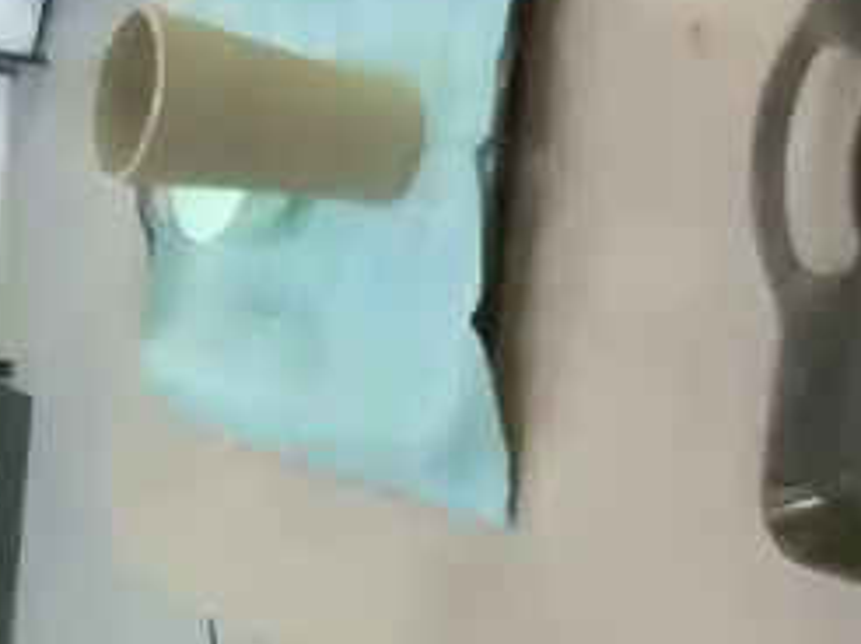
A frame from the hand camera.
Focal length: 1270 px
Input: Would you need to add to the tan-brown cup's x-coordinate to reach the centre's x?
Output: yes
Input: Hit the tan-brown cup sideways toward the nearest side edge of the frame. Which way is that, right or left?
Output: left
